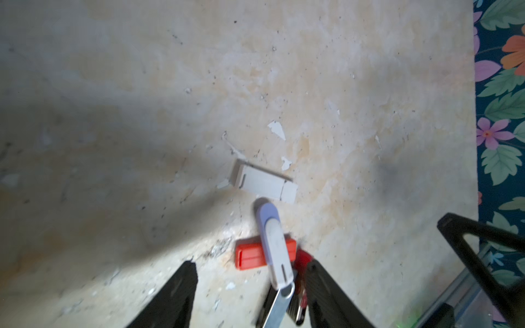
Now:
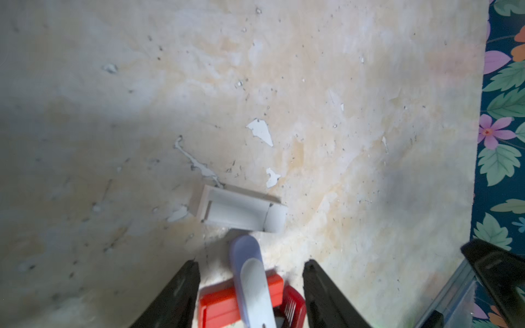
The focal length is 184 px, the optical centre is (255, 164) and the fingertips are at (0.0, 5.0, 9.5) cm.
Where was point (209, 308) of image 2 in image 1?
[244, 251]
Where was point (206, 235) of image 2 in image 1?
[240, 201]
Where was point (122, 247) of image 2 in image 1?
[190, 202]
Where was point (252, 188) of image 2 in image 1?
[271, 169]
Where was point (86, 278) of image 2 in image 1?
[170, 219]
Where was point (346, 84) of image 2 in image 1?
[340, 94]
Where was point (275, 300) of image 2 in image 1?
[291, 255]
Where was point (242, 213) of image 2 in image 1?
[265, 185]
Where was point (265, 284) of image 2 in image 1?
[283, 241]
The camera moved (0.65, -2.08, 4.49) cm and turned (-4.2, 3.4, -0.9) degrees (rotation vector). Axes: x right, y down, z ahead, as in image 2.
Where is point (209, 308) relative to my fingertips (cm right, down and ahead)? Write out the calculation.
Same point in image 1: (244, 251)
Lens distortion: small
With the camera's turn undone = (244, 251) rotated by (4.2, -3.4, 0.9) degrees = (232, 235)
Parallax in y = 235 - 308 = -73 px
Pixels from centre = 235 - 164 = 71 px
Depth = (focal length * move down - pixels from centre * move ahead) / parallax = (184 * (-2.08) - 71 * 4.49) / (-73) = (-382.72 - 318.79) / (-73) = -701.51 / (-73) = 9.6 cm
Right of the camera: about -2.4 cm
Down from the camera: about 7.1 cm
Offset = (right, down, depth) - fingertips = (-2.4, 7.1, 9.6) - (0.0, 5.0, 9.5) = (-2.4, 2.1, 0.1) cm
Between the fingers? no
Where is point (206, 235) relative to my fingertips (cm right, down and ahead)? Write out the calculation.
Same point in image 1: (240, 201)
Lens distortion: small
With the camera's turn undone = (240, 201) rotated by (4.2, -3.4, 0.9) degrees = (229, 187)
Parallax in y = 187 - 235 = -48 px
Pixels from centre = 187 - 164 = 23 px
Depth = (focal length * move down - pixels from centre * move ahead) / parallax = (184 * (-2.08) - 23 * 4.49) / (-48) = (-382.72 - 103.27) / (-48) = -485.99 / (-48) = 10.1 cm
Right of the camera: about -2.7 cm
Down from the camera: about 3.7 cm
Offset = (right, down, depth) - fingertips = (-2.7, 3.7, 10.1) - (0.0, 5.0, 9.5) = (-2.7, -1.3, 0.6) cm
Between the fingers? maybe
